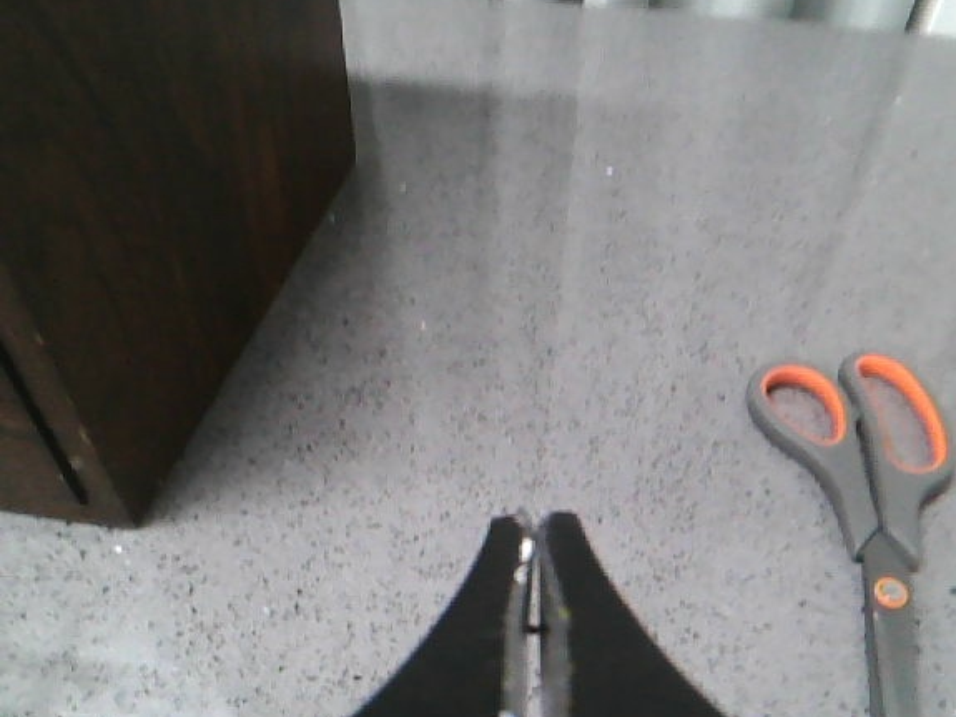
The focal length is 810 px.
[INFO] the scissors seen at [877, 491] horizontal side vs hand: right
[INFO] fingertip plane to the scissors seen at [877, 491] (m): 0.168
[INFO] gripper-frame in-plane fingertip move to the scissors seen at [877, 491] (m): right by 0.129, then down by 0.086
